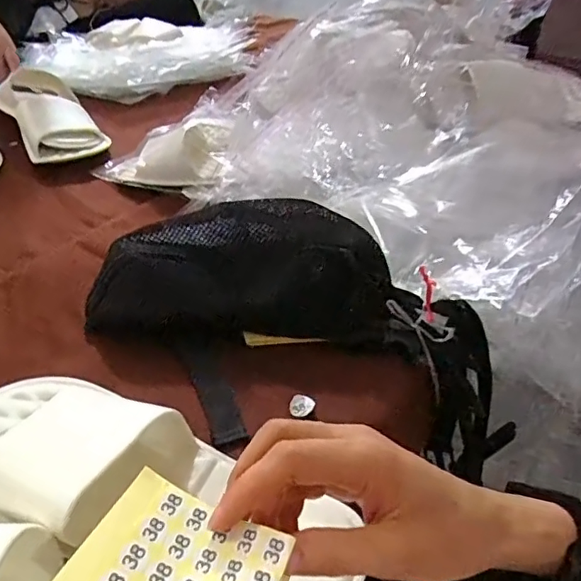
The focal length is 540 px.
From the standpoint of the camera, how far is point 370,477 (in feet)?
0.834

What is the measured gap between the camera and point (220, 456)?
37.9 centimetres

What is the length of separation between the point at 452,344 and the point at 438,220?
14.7 centimetres

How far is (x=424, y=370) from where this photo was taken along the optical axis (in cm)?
48.4

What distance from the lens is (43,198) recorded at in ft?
2.112

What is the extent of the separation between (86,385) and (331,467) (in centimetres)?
22.8

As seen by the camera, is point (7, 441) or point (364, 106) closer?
point (7, 441)

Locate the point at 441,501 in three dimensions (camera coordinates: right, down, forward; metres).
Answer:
(0.070, 0.098, 0.258)

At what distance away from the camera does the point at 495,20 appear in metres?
1.122

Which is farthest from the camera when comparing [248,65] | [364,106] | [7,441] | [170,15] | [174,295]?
[170,15]

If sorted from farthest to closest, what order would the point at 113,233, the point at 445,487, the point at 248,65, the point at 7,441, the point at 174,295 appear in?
the point at 248,65, the point at 113,233, the point at 174,295, the point at 7,441, the point at 445,487

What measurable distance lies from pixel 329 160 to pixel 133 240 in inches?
10.04

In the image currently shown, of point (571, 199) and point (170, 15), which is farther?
point (170, 15)

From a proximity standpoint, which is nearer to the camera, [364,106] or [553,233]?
[553,233]

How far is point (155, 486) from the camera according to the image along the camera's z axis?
262mm

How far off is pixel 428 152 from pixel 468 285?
0.222 metres

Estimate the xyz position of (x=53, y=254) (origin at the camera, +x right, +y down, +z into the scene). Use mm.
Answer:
(-246, -37, 553)

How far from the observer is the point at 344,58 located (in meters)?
0.674

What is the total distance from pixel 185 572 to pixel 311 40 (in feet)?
2.510

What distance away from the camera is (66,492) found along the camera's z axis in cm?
30.4

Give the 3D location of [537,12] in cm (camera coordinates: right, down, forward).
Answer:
(53.7, -60.6, 118.7)

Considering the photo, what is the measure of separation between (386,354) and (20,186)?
1.613 feet

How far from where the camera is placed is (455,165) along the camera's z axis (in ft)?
2.049
